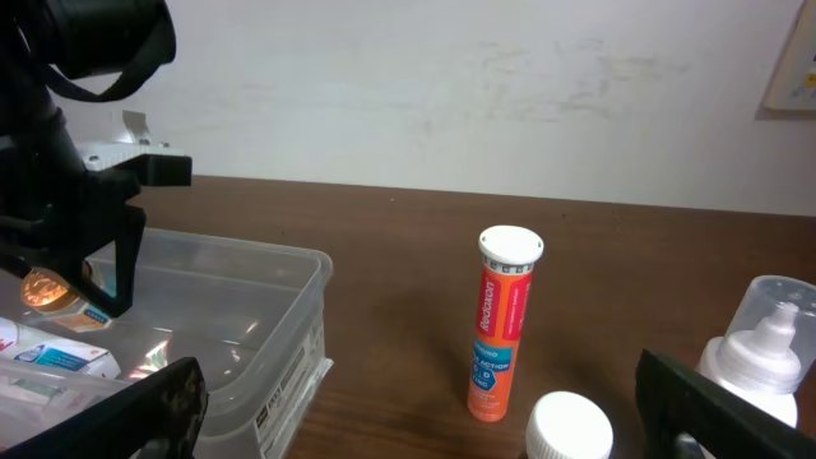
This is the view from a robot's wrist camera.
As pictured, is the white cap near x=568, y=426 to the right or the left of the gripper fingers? right
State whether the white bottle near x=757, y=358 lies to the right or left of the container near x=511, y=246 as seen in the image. right
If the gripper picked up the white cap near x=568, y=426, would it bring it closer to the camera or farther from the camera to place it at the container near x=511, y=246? farther
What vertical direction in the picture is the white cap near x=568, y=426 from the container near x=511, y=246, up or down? down
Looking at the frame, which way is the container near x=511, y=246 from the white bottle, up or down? up
